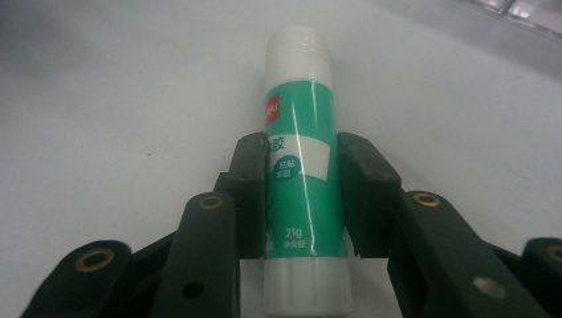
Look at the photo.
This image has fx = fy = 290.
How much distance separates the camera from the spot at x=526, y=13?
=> 134 mm
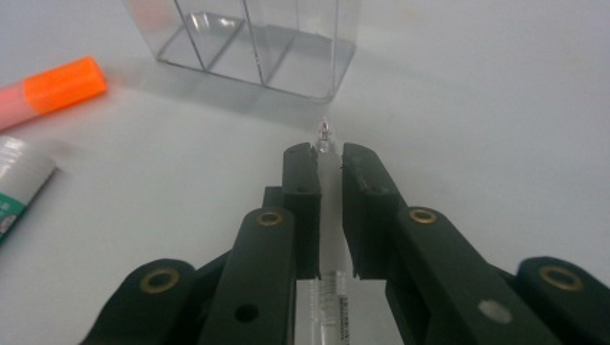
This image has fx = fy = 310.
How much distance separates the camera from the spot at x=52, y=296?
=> 134 mm
